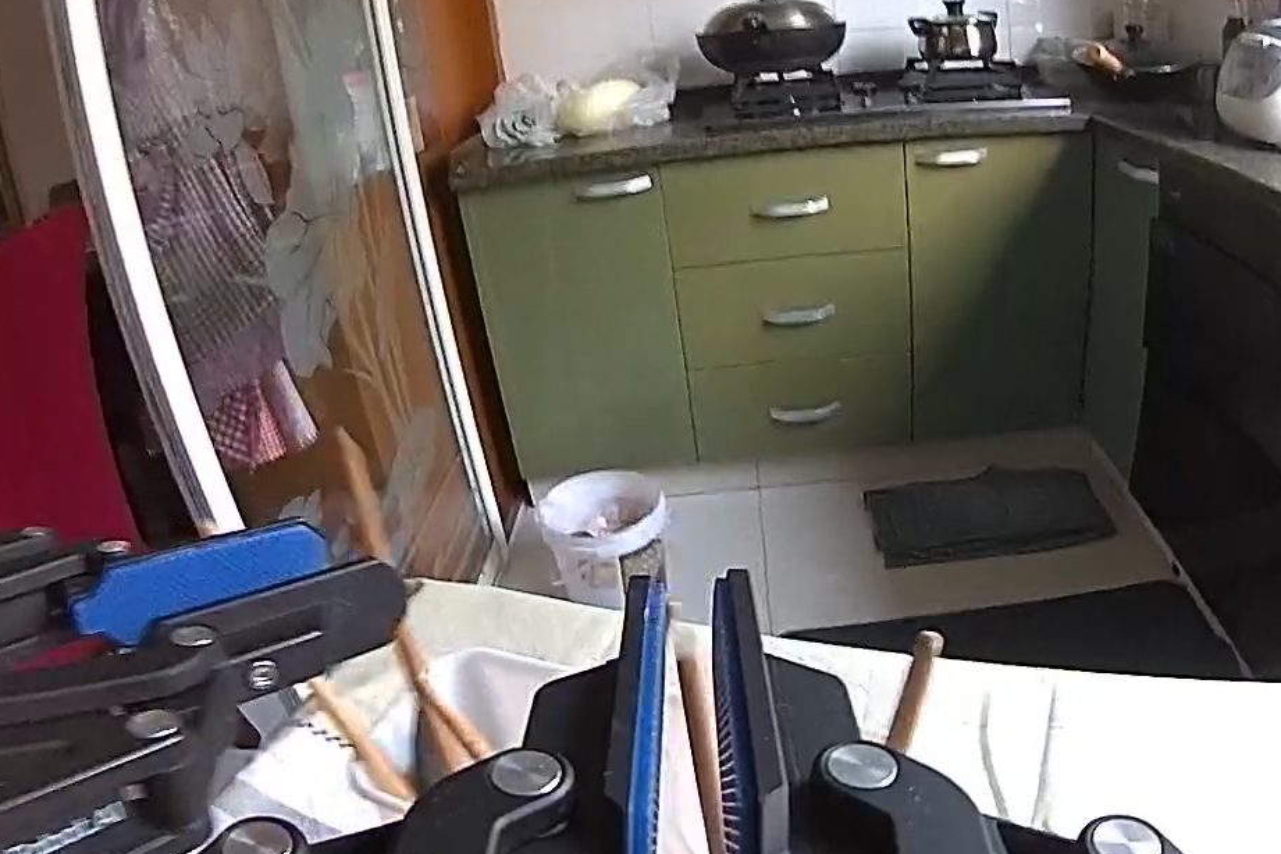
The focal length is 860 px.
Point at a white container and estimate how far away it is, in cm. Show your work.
Location: (600, 564)
Endpoints: (553, 555), (666, 518)
Apparent size = sqrt((666 - 553)^2 + (555 - 518)^2) = 119 px
Physical size ≈ 21.5 cm
Distance = focal length * physical size / apparent size = 860 * 21.5 / 119 = 155.4 cm
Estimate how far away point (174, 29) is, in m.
0.76
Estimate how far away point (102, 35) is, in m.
0.64
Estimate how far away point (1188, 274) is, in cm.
119.2
